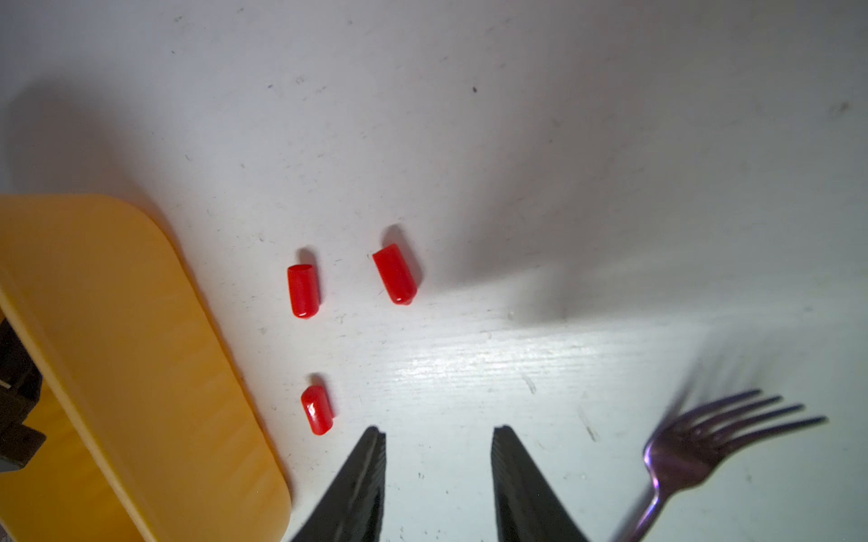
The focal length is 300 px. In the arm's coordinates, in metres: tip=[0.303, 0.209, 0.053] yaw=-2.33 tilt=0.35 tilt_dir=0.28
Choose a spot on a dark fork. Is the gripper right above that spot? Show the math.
Dark fork: pixel (705, 436)
Spot straight below the gripper: (465, 362)
Error right in the picture ≈ 0.091 m
Error up in the picture ≈ -0.012 m
Picture right, in the arm's axes = (cos(yaw), sin(yaw)) = (cos(-2.33), sin(-2.33)) = (-0.688, -0.725)
Picture up, in the arm's axes = (-sin(yaw), cos(yaw)) = (0.725, -0.688)
Move = error right × picture right + error up × picture up = 0.091 × (-0.688, -0.725) + (-0.012) × (0.725, -0.688) = (-0.071, -0.058) m
Goal = tip + move = (0.303, 0.209) + (-0.071, -0.058) = (0.232, 0.151) m
Length of the move = √((-0.071)² + (-0.058)²) = 0.092 m
Lined up (within 0.02 m)? 0.092 ≥ 0.02, so no
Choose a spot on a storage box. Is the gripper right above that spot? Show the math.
Storage box: pixel (140, 352)
Spot straight below the gripper: (465, 362)
Error right in the picture ≈ -0.138 m
Error up in the picture ≈ 0.003 m
Picture right, in the arm's axes = (cos(yaw), sin(yaw)) = (cos(-2.33), sin(-2.33)) = (-0.688, -0.725)
Picture up, in the arm's axes = (-sin(yaw), cos(yaw)) = (0.725, -0.688)
Move = error right × picture right + error up × picture up = -0.138 × (-0.688, -0.725) + 0.003 × (0.725, -0.688) = (0.097, 0.098) m
Goal = tip + move = (0.303, 0.209) + (0.097, 0.098) = (0.400, 0.307) m
Length of the move = √(0.097² + 0.098²) = 0.138 m
Lined up (within 0.02 m)? 0.138 ≥ 0.02, so no
